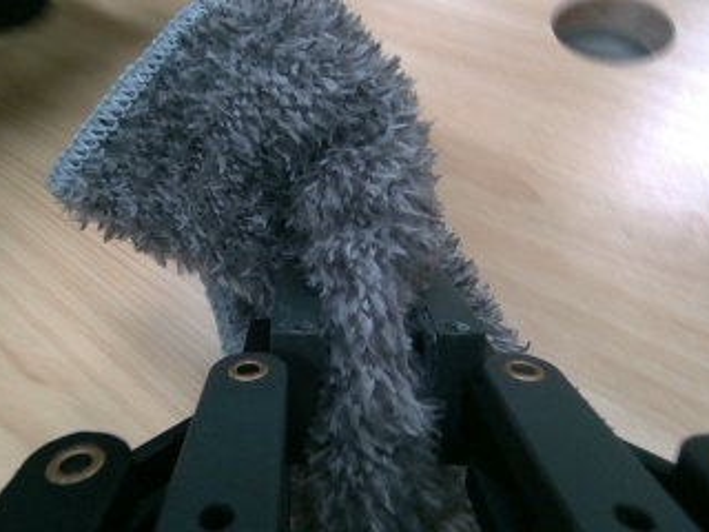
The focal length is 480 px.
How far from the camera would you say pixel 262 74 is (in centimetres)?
8.4

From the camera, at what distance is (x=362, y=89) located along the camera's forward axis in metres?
0.086

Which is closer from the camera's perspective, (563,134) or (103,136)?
(103,136)

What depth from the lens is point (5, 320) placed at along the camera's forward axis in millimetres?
161

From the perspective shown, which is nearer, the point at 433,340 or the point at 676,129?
the point at 433,340

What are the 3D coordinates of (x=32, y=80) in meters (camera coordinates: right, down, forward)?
(-0.162, -0.093, 0.228)

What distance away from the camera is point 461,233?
171 mm

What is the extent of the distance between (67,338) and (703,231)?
216 millimetres

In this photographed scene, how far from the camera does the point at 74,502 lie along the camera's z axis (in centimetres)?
4.8

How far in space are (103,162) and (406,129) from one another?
57mm

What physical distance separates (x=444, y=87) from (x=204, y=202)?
151mm

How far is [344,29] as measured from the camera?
0.087 m

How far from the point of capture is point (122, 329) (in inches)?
6.21

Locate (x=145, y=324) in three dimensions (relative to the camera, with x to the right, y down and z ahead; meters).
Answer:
(-0.071, 0.020, 0.158)

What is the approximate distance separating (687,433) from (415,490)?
100 mm

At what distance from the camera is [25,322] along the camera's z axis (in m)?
0.160

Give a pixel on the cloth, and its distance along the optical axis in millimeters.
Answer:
(293, 209), 86 millimeters

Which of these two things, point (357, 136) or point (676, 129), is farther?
point (676, 129)
